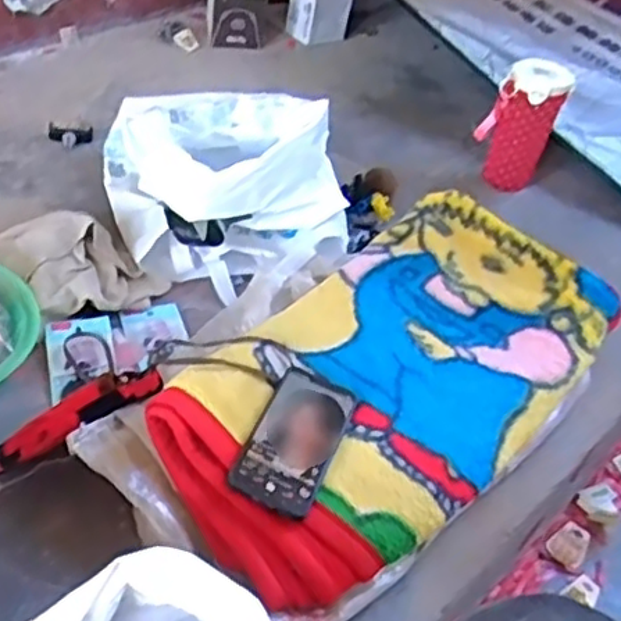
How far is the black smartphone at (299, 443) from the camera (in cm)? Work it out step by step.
Opposite edges: (325, 381), (262, 505)
True size across the view: about 13.2 cm
Apparent size = sqrt((325 - 262)^2 + (505 - 381)^2) = 139 px
Focal length: about 800 px
Distance = focal length * true size / apparent size = 800 * 13.2 / 139 = 76.0 cm
